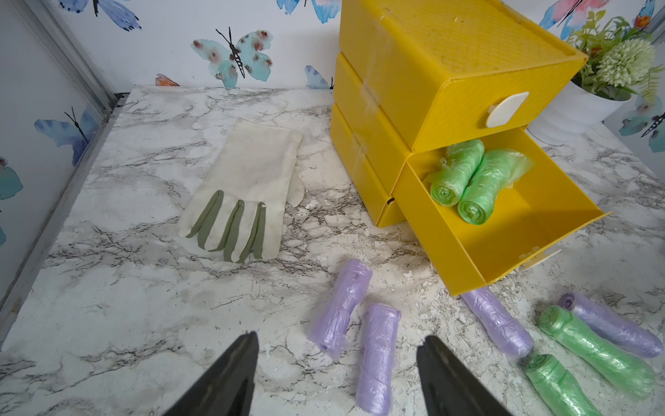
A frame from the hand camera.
TCP lateral offset to the crinkly green roll at (460, 162) = Right: 15.6 centimetres.
the bottom drawer at (543, 208) separation from fingertips = 35.4 centimetres.
forward gap from the gripper tips along the tool axis to the crinkly green roll at (460, 162) = 22.4 centimetres.
gripper-frame up/down to the crinkly green roll at (460, 162) = Up: 0.9 centimetres.
